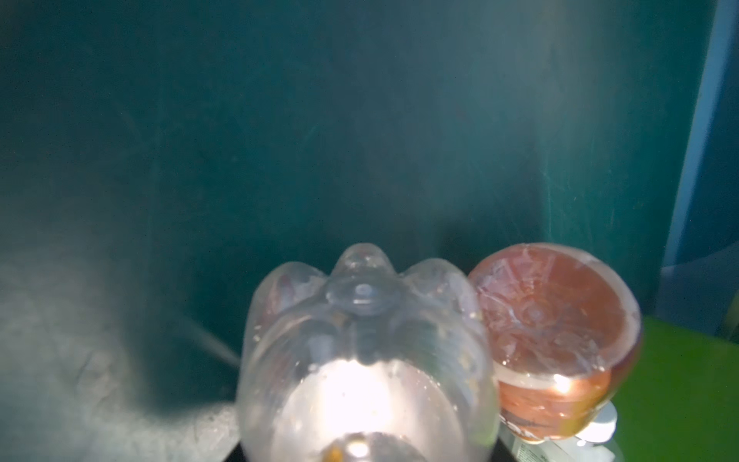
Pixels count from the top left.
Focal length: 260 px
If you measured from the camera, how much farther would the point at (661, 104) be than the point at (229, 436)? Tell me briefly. Around 3.8 inches, I think.
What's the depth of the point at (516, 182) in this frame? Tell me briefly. Depth: 5.2 inches.
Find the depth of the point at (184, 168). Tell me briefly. 2.5 inches or so.
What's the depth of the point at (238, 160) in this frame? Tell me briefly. 2.7 inches, roughly.
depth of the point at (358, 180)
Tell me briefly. About 3.4 inches from the camera.
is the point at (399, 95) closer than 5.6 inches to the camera yes
